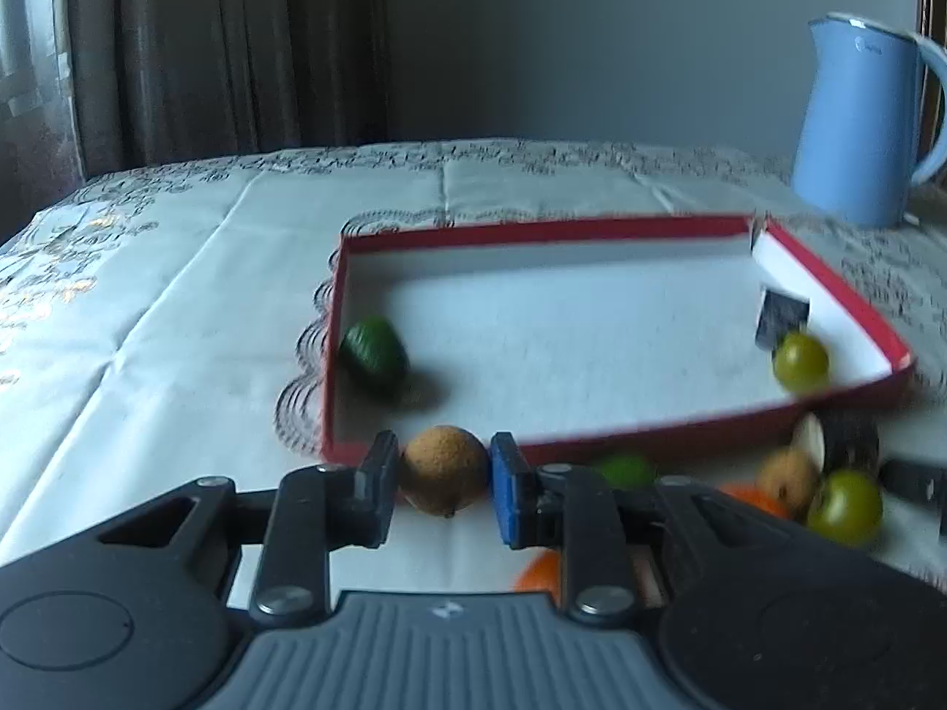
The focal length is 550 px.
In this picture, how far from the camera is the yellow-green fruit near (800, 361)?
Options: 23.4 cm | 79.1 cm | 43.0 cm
23.4 cm
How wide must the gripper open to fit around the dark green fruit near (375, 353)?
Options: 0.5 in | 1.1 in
1.1 in
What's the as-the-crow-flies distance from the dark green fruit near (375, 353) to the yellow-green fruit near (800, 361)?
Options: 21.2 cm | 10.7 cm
21.2 cm
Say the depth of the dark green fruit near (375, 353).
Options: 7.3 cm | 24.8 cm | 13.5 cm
24.8 cm
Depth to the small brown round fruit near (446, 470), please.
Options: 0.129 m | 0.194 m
0.129 m
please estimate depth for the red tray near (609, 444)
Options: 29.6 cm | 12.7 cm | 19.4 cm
19.4 cm
